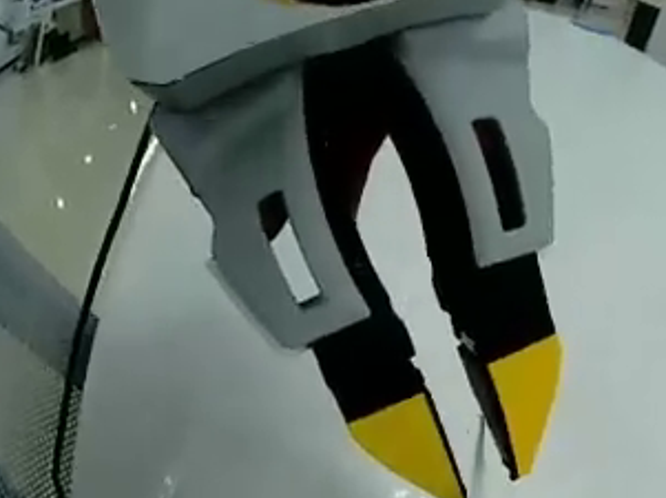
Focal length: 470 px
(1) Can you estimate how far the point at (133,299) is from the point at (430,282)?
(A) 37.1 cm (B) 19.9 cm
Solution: (B)
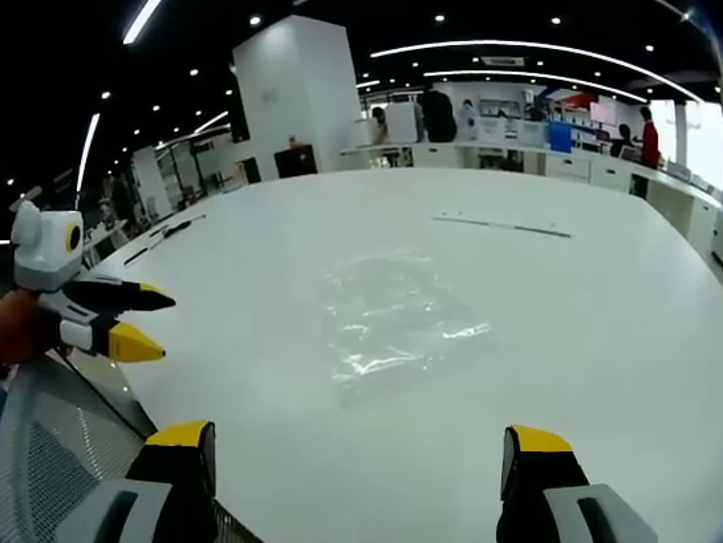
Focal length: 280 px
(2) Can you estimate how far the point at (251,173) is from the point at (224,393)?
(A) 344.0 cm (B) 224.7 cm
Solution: (A)
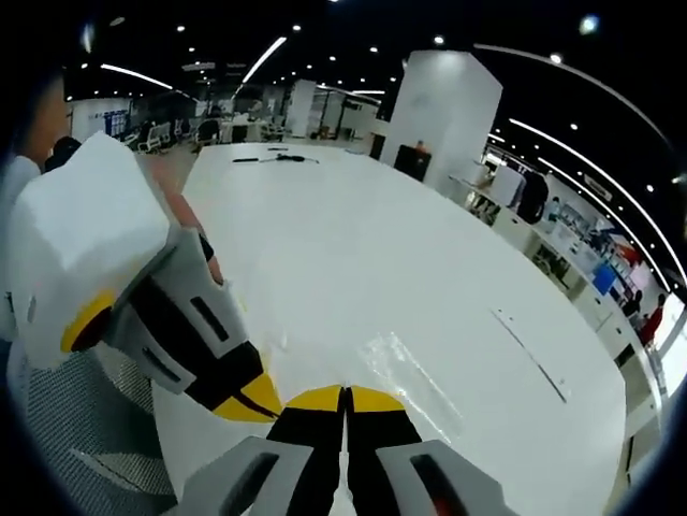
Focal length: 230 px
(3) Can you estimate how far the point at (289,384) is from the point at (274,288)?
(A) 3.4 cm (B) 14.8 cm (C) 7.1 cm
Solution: (B)
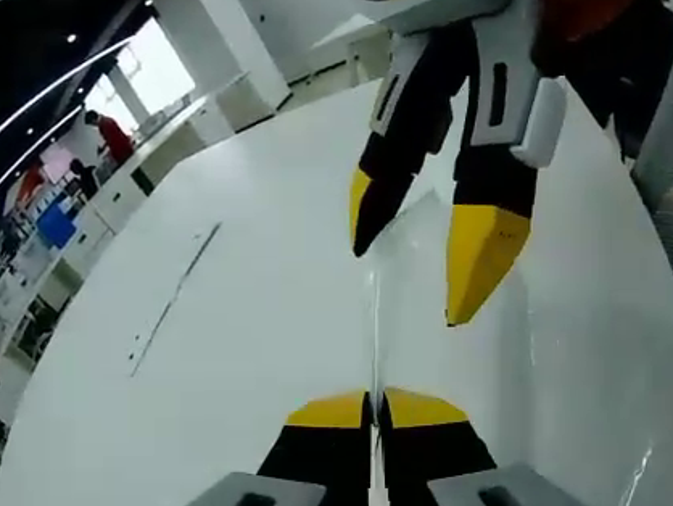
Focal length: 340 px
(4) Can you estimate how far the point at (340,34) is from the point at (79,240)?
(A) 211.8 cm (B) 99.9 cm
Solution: (A)
